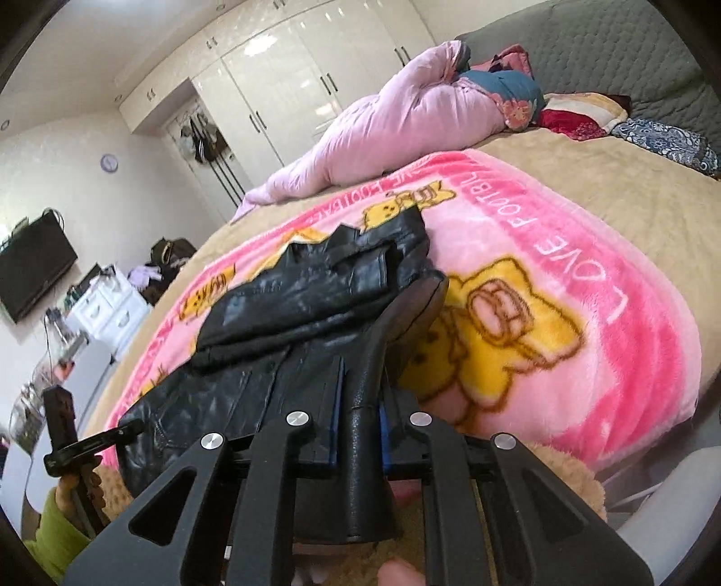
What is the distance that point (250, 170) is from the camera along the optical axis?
252.3 cm

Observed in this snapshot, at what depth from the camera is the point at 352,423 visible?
8.2cm

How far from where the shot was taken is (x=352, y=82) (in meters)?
2.07

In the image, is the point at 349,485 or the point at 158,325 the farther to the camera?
the point at 158,325

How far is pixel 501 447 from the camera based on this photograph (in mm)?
62

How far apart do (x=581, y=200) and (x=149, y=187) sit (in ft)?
11.56

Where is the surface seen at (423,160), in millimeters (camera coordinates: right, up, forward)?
(198, 410, 746)

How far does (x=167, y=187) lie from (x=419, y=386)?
3.63m

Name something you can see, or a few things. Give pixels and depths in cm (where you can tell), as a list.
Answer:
- fluffy pink blanket (586, 316): 17.8 cm
- dark screen (32, 266)

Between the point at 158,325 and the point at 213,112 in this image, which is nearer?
the point at 158,325

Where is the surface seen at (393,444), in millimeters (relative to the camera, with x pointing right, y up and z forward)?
(10, -42, 71)

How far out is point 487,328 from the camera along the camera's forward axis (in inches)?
9.31

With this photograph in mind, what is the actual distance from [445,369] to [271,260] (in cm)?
55.6

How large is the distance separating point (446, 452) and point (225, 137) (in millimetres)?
3102

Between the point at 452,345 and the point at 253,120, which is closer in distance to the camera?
the point at 452,345

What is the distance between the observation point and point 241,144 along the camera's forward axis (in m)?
2.34

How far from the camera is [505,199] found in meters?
0.41

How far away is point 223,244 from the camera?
1.24 m
